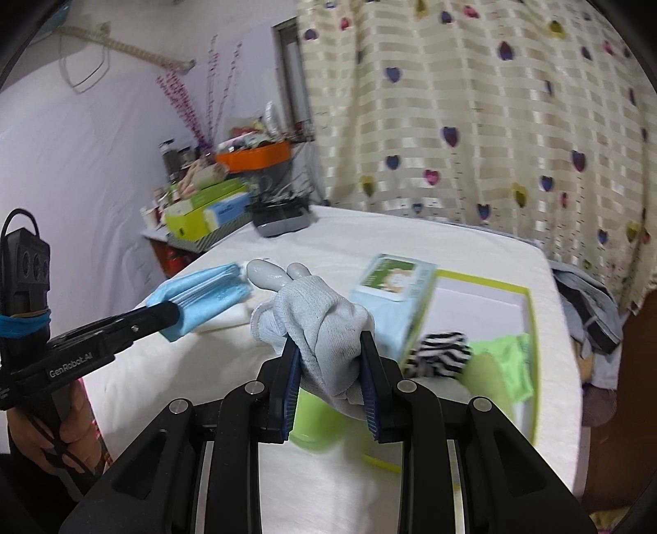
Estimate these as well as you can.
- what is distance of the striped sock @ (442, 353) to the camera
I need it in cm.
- 21.4 centimetres.
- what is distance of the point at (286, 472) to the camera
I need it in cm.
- 18.3 centimetres.
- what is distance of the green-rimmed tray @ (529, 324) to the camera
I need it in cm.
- 25.0 centimetres.
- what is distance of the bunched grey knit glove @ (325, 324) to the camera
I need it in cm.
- 10.7 centimetres.
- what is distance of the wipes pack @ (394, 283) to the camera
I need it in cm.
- 28.8 centimetres.
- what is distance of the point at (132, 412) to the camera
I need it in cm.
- 23.2 centimetres.
